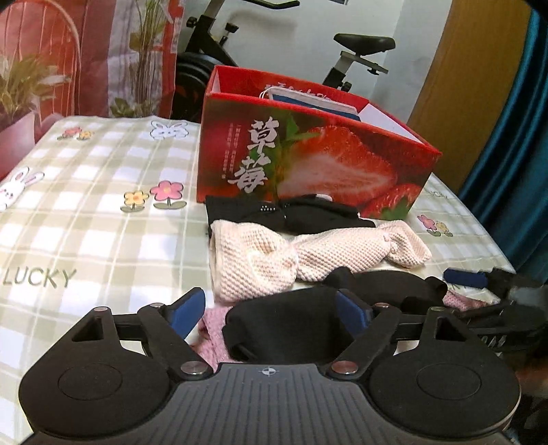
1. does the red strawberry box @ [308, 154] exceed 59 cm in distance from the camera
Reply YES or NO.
NO
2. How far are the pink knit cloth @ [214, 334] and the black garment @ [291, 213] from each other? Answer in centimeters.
15.2 cm
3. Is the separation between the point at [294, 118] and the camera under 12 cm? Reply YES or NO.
NO
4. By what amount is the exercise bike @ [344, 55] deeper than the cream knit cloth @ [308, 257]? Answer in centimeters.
57.3 cm
